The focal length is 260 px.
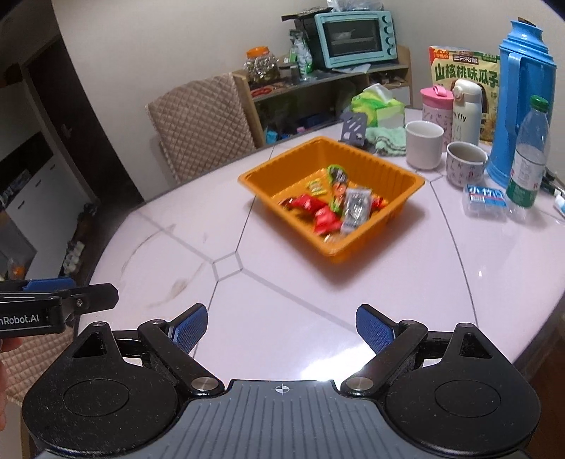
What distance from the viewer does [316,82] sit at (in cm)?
100.7

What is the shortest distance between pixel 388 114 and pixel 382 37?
0.865 m

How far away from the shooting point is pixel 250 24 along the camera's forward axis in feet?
3.363

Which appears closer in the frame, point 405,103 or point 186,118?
point 186,118

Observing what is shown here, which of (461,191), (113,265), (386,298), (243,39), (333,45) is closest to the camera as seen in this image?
(386,298)

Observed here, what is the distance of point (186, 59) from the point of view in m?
1.061

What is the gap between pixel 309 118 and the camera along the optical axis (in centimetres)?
132.0

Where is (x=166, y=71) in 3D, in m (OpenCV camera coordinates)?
(-0.595, -0.898, 1.064)

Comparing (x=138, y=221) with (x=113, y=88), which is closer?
(x=138, y=221)

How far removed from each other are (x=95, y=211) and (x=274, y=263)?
3.002m

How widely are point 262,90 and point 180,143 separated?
456 mm

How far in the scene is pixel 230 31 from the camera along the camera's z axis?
1025mm

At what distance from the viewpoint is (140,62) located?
97.9 centimetres

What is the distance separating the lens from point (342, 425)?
4.4 cm

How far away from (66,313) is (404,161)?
621mm

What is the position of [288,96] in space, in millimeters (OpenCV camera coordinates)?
(42, -852, 1361)

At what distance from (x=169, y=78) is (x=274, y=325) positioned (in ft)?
4.463

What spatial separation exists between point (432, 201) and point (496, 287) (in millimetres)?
203

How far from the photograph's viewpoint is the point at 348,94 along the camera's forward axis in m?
1.202

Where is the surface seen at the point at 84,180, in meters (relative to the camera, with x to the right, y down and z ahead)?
(-2.371, -0.766, 2.480)

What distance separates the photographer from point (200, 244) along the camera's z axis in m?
0.493

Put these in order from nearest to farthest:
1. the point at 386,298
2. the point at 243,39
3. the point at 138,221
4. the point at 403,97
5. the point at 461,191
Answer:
the point at 386,298 → the point at 461,191 → the point at 138,221 → the point at 243,39 → the point at 403,97

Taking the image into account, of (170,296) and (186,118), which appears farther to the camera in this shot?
(186,118)
